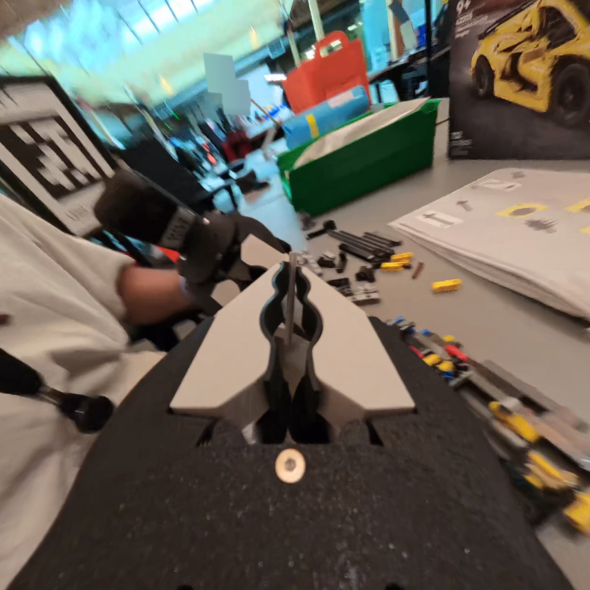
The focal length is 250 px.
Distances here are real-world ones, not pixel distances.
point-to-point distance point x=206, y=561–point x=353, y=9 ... 771.7 centimeters.
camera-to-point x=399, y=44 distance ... 392.2 centimeters.
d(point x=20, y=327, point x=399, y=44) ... 576.9 centimeters.
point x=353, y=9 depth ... 498.8 centimeters.
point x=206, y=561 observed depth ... 3.8 centimeters.
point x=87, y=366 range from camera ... 25.4 centimeters.
